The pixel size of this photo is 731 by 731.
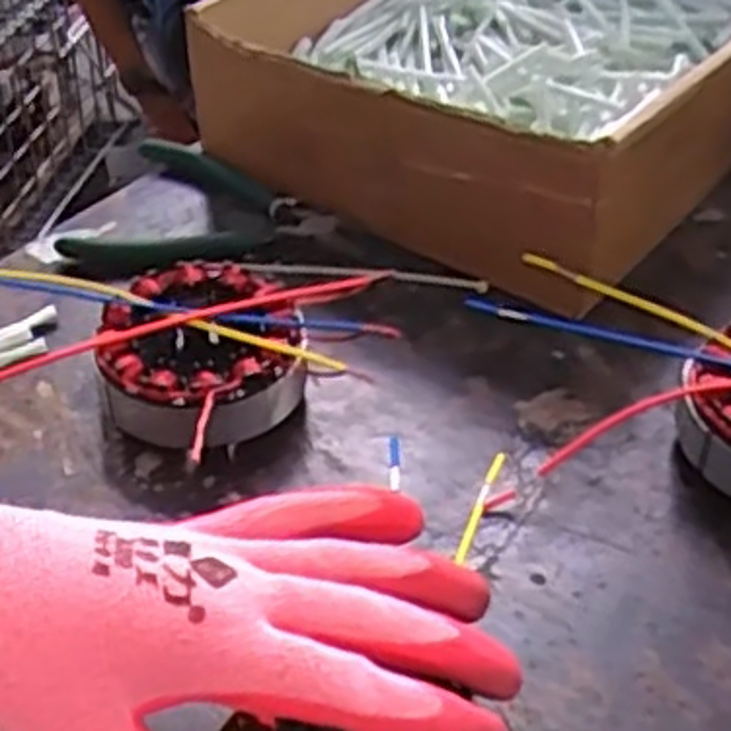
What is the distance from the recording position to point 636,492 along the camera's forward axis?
44.8 cm

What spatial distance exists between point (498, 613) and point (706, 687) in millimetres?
69

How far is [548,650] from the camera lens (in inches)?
15.56

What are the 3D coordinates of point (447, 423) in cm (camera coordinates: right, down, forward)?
(3.3, 2.4, 47.8)

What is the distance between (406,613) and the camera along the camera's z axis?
331 mm

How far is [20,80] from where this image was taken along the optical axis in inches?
51.00

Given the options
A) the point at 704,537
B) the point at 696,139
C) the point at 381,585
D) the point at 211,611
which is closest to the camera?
the point at 211,611

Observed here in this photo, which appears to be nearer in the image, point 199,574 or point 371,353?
point 199,574

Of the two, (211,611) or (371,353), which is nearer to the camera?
(211,611)

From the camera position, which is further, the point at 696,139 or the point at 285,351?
the point at 696,139

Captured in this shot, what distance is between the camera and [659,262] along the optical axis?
569mm

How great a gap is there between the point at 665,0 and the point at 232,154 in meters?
0.285

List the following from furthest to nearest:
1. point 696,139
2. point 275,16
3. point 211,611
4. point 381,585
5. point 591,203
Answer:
point 275,16 > point 696,139 > point 591,203 > point 381,585 > point 211,611

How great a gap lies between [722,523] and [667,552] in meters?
0.028

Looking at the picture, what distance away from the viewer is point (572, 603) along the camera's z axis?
410mm

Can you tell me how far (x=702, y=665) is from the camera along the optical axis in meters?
0.389

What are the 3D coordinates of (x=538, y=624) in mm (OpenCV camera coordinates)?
(59, 89, 402)

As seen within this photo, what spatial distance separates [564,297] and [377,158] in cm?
10.8

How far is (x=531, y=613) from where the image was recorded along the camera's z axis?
0.406 m

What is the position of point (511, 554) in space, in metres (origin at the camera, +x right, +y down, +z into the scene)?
(0.053, 0.069, 0.425)

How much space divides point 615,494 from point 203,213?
25.8cm

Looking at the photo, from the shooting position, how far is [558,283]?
528 mm

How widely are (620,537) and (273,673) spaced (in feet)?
0.575
